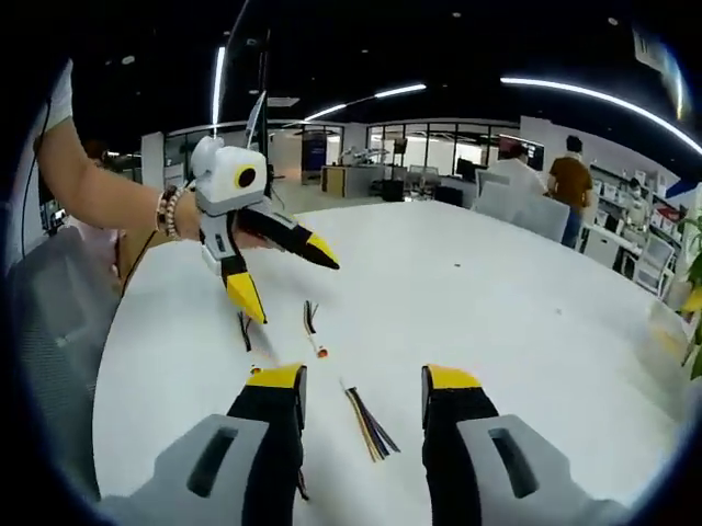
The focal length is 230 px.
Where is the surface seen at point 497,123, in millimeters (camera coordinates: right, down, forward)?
(3413, -3573, 4183)

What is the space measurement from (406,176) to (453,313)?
5.493m

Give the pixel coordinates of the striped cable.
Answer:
(371,424)

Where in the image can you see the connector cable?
[314,332]

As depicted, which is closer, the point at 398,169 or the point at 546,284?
the point at 546,284

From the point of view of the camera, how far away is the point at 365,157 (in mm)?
5175

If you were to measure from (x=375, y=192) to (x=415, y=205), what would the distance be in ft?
14.603

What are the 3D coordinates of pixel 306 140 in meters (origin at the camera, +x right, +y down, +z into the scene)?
(-1.353, -3.192, 5.136)

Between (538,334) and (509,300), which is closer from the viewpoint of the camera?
(538,334)

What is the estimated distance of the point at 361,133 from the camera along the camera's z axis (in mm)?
5363

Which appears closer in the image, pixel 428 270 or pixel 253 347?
pixel 253 347

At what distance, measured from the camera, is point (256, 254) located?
415mm

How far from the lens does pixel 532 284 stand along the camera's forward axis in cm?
34.8

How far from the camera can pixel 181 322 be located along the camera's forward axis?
22.3 centimetres

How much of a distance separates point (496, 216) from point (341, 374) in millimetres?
1007

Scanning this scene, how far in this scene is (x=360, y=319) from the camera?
0.263 m

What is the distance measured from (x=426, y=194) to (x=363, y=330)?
525.9 centimetres

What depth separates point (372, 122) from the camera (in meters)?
5.355

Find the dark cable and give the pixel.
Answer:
[244,329]

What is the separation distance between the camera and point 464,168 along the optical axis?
4.272m
